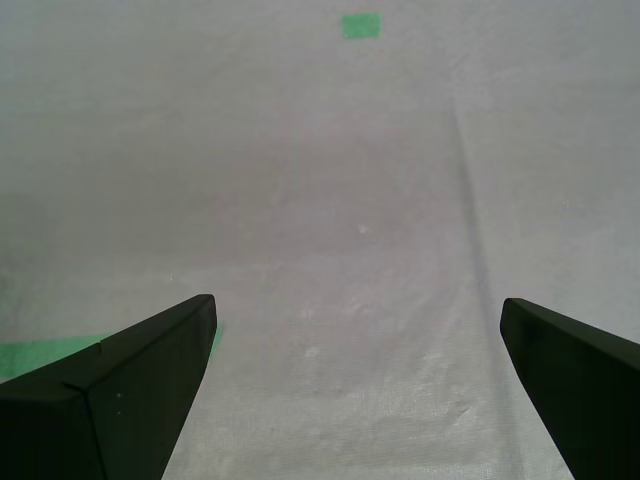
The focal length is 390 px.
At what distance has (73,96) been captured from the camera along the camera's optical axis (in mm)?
255

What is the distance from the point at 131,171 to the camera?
0.804 ft

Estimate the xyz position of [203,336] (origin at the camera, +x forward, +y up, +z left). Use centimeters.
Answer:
(9.7, -2.4, 3.1)

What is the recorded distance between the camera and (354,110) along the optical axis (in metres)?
0.262

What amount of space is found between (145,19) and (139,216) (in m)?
0.145

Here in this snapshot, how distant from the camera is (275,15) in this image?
10.85 inches

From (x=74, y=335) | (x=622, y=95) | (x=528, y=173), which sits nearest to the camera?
(x=74, y=335)

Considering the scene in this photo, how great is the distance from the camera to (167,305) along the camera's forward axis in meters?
0.228

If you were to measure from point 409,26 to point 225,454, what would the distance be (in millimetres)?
306

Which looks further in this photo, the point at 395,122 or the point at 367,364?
the point at 395,122

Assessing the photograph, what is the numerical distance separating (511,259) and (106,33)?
0.314 m

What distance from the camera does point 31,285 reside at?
22.7cm

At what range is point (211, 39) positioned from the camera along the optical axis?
0.269 metres

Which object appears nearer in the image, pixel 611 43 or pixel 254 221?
pixel 254 221

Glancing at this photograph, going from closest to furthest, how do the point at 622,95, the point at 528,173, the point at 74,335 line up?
1. the point at 74,335
2. the point at 528,173
3. the point at 622,95

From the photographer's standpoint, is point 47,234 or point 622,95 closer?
point 47,234

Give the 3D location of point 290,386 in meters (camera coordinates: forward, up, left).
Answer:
(0.221, -0.083, 0.021)

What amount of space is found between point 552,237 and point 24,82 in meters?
0.365

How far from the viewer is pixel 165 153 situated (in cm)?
24.9

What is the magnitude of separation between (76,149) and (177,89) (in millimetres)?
76

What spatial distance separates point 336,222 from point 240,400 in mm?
119

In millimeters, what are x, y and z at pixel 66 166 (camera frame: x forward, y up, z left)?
(244, 48, 166)

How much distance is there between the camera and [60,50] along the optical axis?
26.2cm
